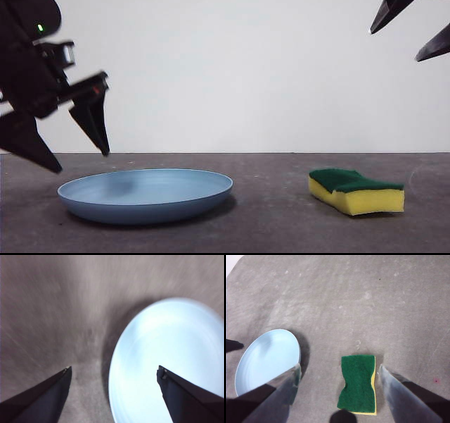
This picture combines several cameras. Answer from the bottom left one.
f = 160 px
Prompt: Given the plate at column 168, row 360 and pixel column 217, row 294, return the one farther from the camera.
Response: pixel column 217, row 294

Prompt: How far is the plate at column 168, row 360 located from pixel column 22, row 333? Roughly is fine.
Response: about 18 cm

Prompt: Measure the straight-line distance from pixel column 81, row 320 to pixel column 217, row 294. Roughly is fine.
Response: about 23 cm

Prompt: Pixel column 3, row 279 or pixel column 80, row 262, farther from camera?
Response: pixel column 80, row 262

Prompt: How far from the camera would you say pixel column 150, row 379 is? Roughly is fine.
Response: about 20 cm

